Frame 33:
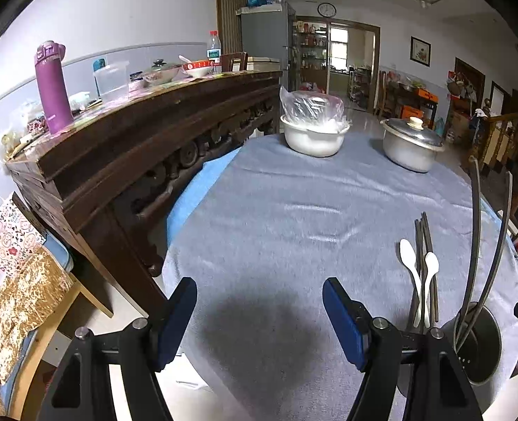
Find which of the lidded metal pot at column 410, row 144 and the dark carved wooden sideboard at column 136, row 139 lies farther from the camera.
lidded metal pot
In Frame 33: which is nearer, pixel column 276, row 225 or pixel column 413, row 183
pixel column 276, row 225
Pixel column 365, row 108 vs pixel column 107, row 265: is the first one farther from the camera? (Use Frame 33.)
yes
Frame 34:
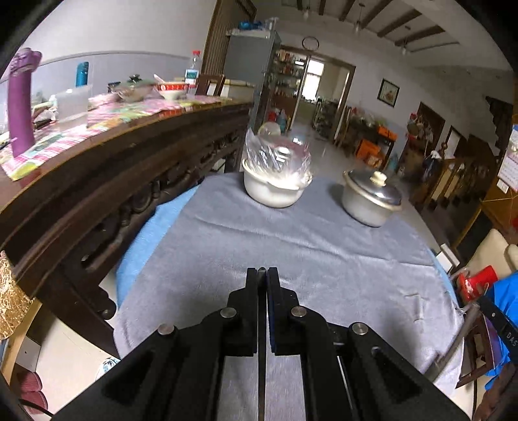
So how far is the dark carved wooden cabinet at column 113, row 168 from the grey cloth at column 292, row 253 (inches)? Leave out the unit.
13.9
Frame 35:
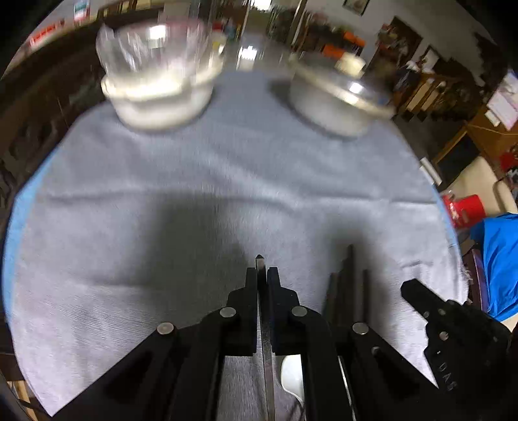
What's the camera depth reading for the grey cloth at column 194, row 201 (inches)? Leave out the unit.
8.6
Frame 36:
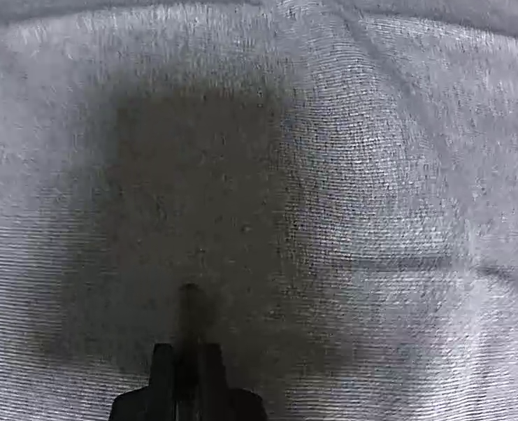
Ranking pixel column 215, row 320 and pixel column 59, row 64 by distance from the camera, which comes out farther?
pixel column 59, row 64
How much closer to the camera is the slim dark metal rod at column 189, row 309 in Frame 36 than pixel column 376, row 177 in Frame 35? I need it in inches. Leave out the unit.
7.5
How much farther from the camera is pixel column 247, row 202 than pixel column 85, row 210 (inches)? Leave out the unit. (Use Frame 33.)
7.1
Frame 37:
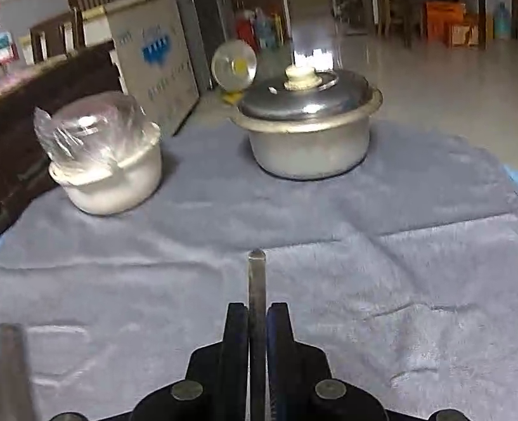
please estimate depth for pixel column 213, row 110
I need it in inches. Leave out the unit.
102.8
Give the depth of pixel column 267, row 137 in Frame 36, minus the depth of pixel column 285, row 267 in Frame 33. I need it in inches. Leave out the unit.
-5.3
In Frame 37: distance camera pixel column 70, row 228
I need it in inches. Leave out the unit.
21.4
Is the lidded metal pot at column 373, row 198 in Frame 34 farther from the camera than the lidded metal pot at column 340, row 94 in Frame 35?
yes
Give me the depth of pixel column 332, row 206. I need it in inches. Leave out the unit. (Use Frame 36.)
5.7
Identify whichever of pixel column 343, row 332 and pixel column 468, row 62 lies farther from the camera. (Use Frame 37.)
pixel column 468, row 62
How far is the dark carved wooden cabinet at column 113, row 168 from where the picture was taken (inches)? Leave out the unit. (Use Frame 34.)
9.1
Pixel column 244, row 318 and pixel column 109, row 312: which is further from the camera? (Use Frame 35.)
pixel column 109, row 312
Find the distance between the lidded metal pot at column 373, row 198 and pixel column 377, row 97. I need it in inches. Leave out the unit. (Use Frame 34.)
182.1
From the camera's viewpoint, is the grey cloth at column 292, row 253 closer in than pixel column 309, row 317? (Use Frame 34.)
no
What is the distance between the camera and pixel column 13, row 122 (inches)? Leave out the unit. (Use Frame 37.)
24.1
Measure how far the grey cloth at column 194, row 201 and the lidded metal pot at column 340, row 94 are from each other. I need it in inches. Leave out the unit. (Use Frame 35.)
11.4
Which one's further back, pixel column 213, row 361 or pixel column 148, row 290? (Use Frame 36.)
pixel column 148, row 290
